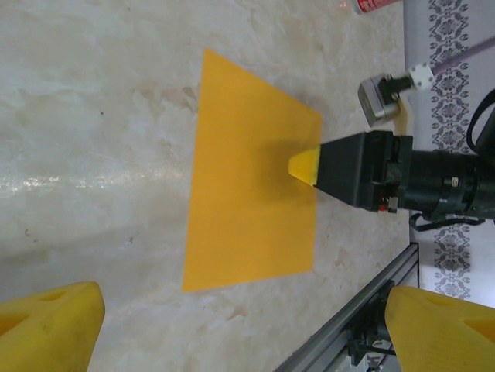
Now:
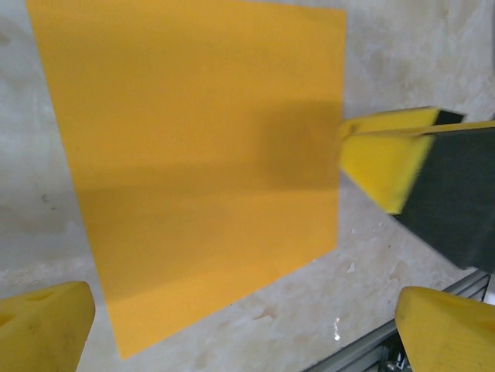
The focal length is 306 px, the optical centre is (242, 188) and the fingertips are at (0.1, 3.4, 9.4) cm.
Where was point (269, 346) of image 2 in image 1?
[246, 345]
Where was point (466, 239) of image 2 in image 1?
[350, 190]
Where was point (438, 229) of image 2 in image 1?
[336, 187]
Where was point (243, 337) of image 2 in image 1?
[222, 338]
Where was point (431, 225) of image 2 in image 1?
[330, 186]
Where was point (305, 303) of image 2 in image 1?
[269, 298]
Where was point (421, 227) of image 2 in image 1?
[325, 189]
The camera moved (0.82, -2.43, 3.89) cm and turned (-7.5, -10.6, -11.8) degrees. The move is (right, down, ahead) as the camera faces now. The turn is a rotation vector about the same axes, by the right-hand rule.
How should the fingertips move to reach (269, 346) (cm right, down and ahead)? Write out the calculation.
Match in image 1: (246, 345)
Lens distortion: small
Corrected for the turn = (246, 345) rotated by (7.5, 10.6, 11.8) degrees = (274, 302)
Parallax in y = 302 - 346 = -44 px
Pixels from centre = 302 - 188 = 114 px
Depth = (focal length * move down - pixels from centre * move ahead) / parallax = (306 * (-2.43) - 114 * 3.89) / (-44) = (-743.58 - 443.46) / (-44) = -1187.04 / (-44) = 27.0 cm
Right of the camera: about 2.4 cm
Down from the camera: about 14.1 cm
Offset = (right, down, depth) - fingertips = (2.4, 14.1, 27.0) - (0.1, 3.4, 9.4) = (2.3, 10.7, 17.6) cm
Between the fingers? no
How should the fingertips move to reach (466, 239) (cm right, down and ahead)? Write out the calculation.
Match in image 1: (350, 190)
Lens distortion: small
Corrected for the turn = (350, 190) rotated by (7.5, 10.6, 11.8) degrees = (420, 179)
Parallax in y = 179 - 239 = -60 px
Pixels from centre = 179 - 188 = -9 px
Depth = (focal length * move down - pixels from centre * move ahead) / parallax = (306 * (-2.43) - (-9) * 3.89) / (-60) = (-743.58 - (-35.01)) / (-60) = -708.57 / (-60) = 11.8 cm
Right of the camera: about 8.8 cm
Down from the camera: about 2.0 cm
Offset = (right, down, depth) - fingertips = (8.8, 2.0, 11.8) - (0.1, 3.4, 9.4) = (8.7, -1.4, 2.4) cm
Between the fingers? no
